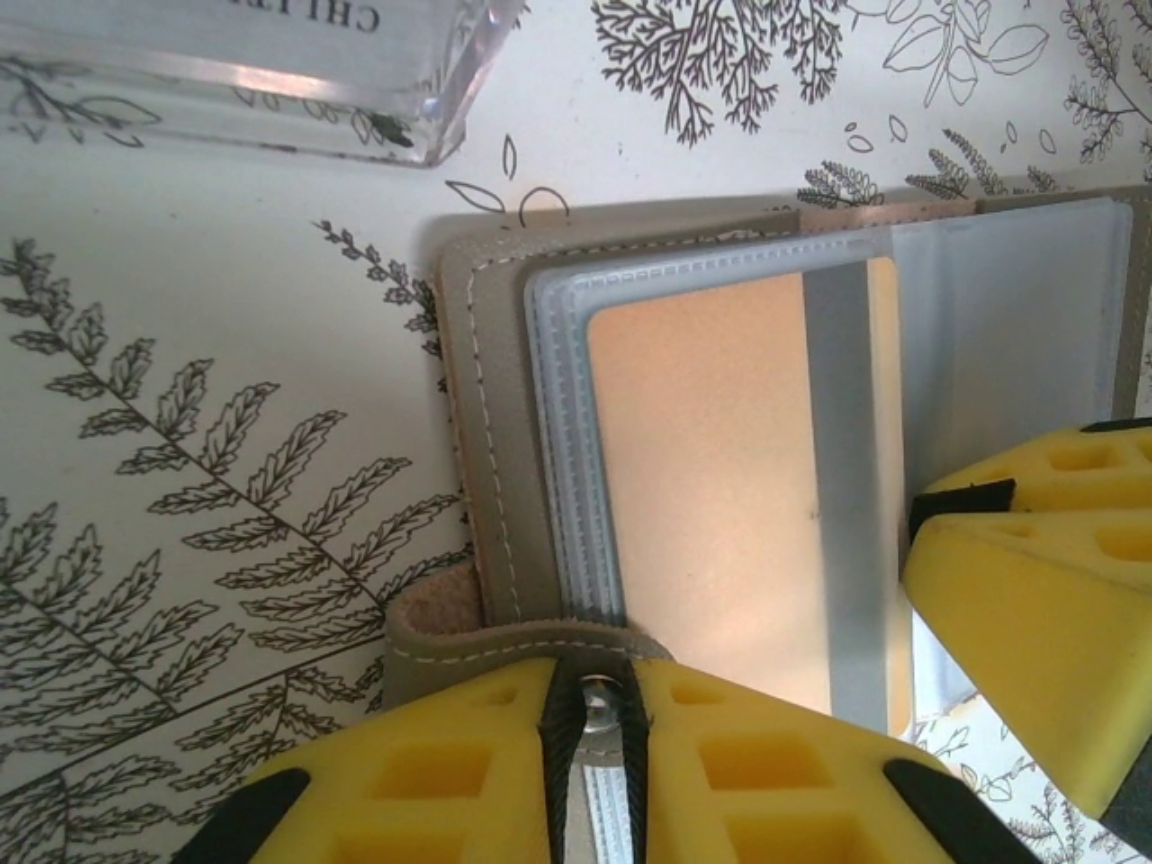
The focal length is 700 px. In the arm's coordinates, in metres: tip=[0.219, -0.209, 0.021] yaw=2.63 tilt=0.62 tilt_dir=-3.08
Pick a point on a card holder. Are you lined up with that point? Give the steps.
Card holder: at (477, 452)
Going straight down, the gripper lands at: (595, 689)
Error right in the picture ≈ -0.014 m
Error up in the picture ≈ 0.032 m
Picture right, in the arm's axes = (cos(yaw), sin(yaw)) = (cos(2.63), sin(2.63)) = (-0.872, 0.490)
Picture up, in the arm's axes = (-sin(yaw), cos(yaw)) = (-0.490, -0.872)
Move = error right · picture right + error up · picture up = -0.014 · (-0.872, 0.490) + 0.032 · (-0.490, -0.872) = (-0.003, -0.035) m
Goal = tip + move = (0.219, -0.209) + (-0.003, -0.035) = (0.216, -0.244) m
Length of the move = √((-0.003)² + (-0.035)²) = 0.035 m
Lined up (within 0.02 m)? 0.035 ≥ 0.02, so no
